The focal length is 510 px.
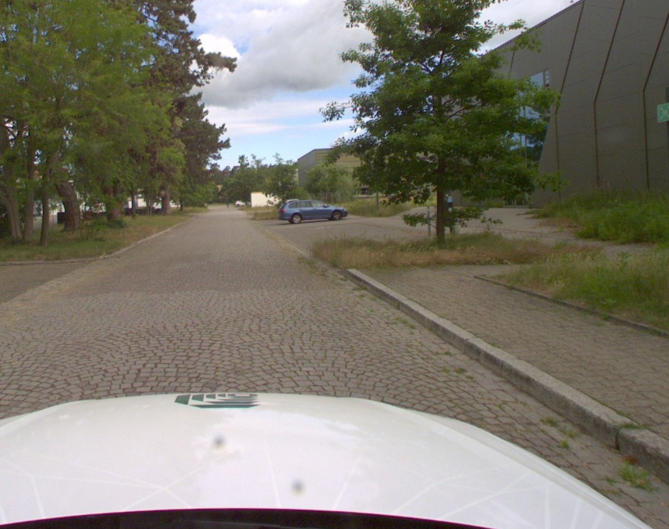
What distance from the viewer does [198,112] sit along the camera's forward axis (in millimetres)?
48839

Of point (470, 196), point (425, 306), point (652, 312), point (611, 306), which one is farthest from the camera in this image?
point (470, 196)

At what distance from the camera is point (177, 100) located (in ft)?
87.6

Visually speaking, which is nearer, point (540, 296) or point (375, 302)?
point (540, 296)

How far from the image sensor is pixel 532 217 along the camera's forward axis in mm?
24195

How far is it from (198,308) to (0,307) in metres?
3.73

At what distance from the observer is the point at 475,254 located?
10.9m

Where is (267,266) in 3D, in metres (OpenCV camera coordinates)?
(-1.62, 0.05, 11.89)

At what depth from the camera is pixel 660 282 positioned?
6476mm

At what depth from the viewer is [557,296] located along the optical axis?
7153 millimetres

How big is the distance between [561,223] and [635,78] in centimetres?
889

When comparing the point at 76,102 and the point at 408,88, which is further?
the point at 76,102

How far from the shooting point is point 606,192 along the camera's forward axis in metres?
21.6

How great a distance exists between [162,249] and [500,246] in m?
10.4

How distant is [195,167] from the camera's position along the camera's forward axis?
4654 cm

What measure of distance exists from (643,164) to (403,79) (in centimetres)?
1655

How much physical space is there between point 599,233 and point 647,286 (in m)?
9.72

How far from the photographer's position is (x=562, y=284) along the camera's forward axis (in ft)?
24.6

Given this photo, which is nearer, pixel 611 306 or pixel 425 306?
pixel 611 306

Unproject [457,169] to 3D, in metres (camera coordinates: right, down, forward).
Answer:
(2.77, -2.27, 12.91)

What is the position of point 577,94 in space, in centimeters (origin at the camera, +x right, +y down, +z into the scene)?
(1136, -832, 2749)

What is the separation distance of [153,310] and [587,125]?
84.2 ft

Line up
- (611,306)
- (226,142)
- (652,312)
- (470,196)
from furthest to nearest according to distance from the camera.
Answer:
1. (226,142)
2. (470,196)
3. (611,306)
4. (652,312)
